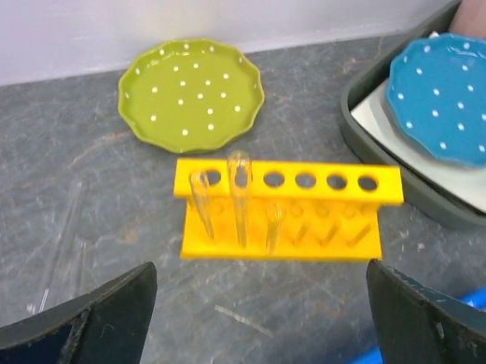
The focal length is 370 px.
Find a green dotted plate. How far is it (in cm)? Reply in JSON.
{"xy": [192, 95], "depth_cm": 50.5}
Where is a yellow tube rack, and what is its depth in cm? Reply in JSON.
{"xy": [346, 238], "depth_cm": 42.9}
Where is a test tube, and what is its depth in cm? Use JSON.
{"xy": [199, 179], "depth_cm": 36.1}
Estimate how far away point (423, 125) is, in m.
0.455
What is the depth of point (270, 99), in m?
0.522
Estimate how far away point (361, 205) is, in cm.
44.4
